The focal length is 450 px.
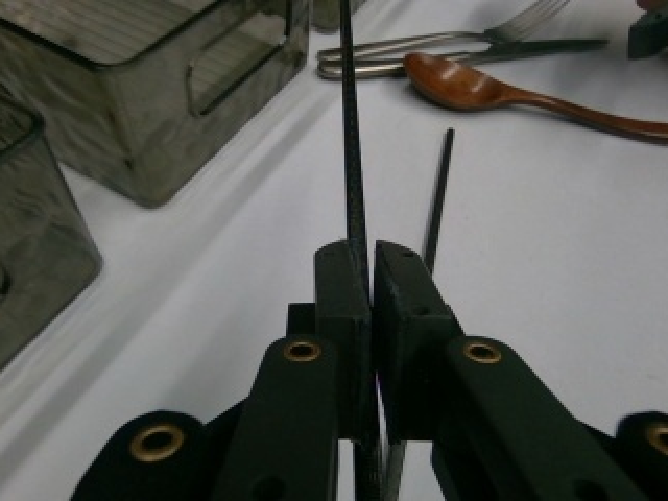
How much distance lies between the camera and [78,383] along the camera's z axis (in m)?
0.167

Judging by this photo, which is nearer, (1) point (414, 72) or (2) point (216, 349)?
(2) point (216, 349)

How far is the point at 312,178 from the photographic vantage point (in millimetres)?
238

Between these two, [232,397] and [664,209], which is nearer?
[232,397]

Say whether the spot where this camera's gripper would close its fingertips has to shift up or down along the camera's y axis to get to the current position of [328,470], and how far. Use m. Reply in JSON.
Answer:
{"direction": "down", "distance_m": 0.017}

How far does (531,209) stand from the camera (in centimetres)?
24.7

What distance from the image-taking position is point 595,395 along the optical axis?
0.633 feet

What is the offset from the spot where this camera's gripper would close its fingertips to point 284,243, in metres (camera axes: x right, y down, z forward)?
(-0.030, -0.011, 0.100)

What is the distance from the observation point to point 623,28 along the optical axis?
1.216 ft

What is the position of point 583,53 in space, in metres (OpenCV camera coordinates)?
(0.187, -0.148, 0.342)

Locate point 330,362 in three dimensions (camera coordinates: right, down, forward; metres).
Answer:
(-0.001, 0.017, 0.068)

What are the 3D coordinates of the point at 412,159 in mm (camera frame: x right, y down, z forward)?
(44, -51, 256)

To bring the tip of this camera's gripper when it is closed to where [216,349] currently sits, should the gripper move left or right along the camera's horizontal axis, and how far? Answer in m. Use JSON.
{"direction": "left", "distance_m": 0.055}

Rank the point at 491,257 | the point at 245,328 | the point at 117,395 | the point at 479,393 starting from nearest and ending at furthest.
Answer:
the point at 479,393 → the point at 117,395 → the point at 245,328 → the point at 491,257

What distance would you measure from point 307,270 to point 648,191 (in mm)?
210

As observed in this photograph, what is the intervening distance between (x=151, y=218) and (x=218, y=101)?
0.210 ft

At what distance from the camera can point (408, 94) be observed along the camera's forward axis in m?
0.288

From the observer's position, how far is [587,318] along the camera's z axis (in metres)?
0.214

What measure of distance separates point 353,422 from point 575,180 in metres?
0.240

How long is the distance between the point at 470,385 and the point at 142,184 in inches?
7.02

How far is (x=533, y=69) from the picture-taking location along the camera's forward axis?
1.053 ft

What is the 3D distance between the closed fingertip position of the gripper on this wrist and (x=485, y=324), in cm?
11.2

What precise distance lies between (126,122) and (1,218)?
5.8 cm

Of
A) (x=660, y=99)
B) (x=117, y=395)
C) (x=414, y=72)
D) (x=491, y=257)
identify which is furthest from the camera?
(x=660, y=99)

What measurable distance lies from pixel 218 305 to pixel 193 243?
3.4 centimetres

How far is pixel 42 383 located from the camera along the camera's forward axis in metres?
0.165
